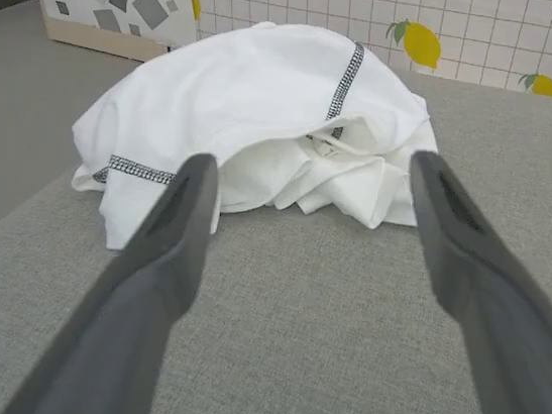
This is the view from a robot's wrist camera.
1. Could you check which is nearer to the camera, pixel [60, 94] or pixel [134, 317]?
Pixel [134, 317] is the nearer one.
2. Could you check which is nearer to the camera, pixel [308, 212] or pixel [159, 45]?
Pixel [308, 212] is the nearer one.
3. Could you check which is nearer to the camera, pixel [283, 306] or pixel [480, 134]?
Pixel [283, 306] is the nearer one.
